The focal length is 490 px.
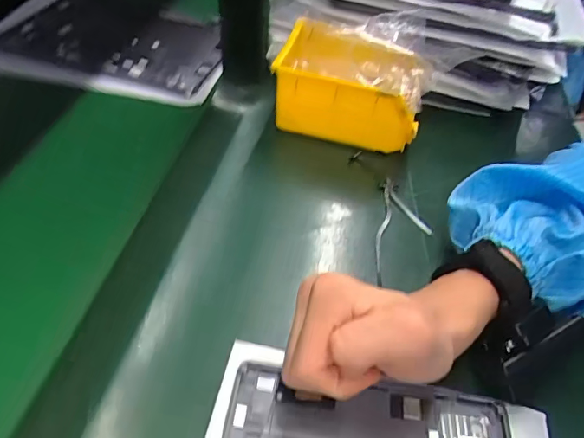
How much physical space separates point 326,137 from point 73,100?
14.08 inches

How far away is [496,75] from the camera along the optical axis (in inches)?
19.49

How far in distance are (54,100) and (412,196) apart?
477 millimetres

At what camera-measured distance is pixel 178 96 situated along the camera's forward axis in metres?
0.512

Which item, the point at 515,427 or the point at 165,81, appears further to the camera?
the point at 165,81

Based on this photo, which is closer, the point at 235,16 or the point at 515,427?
the point at 515,427

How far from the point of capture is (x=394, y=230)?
0.418 meters

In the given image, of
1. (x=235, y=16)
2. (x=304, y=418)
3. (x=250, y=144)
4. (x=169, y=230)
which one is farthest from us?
(x=235, y=16)

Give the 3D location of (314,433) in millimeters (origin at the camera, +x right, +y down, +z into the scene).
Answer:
(13, 126, 287)

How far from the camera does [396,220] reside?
418 mm

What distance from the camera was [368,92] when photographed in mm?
420

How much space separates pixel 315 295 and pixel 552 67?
0.381 m

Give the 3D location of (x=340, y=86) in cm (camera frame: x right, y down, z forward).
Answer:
(4.2, -11.3, 41.8)

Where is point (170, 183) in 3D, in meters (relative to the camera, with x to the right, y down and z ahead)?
(-0.123, -0.036, 0.493)

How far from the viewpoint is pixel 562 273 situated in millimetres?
326

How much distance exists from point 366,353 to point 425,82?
1.080 feet

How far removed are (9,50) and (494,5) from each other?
519 mm

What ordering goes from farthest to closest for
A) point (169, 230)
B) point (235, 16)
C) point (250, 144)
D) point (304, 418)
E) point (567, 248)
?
point (235, 16), point (169, 230), point (250, 144), point (567, 248), point (304, 418)

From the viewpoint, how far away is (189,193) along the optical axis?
1.648ft

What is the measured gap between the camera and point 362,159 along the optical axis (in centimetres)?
46.6

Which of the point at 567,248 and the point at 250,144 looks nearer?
the point at 567,248

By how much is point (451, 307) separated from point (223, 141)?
0.288 meters

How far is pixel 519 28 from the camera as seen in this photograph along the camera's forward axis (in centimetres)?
47.1
